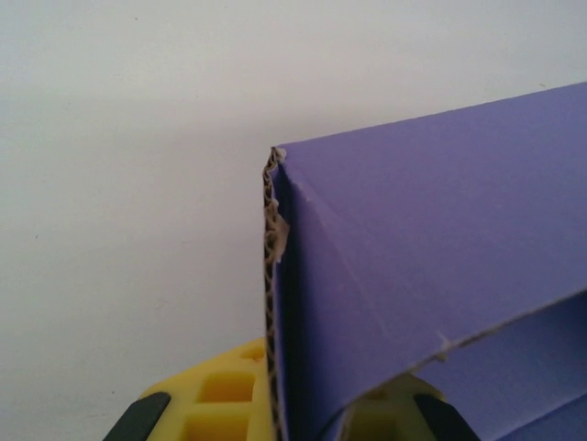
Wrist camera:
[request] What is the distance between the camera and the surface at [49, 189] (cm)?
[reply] 21.4 cm.
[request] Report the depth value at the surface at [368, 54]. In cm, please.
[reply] 32.8 cm.
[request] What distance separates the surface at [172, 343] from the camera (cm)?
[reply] 19.0 cm.
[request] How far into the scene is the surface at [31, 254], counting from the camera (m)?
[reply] 0.196 m.
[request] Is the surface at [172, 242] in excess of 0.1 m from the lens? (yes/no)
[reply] Yes.
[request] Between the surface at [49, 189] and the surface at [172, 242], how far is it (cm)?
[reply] 8.1 cm.
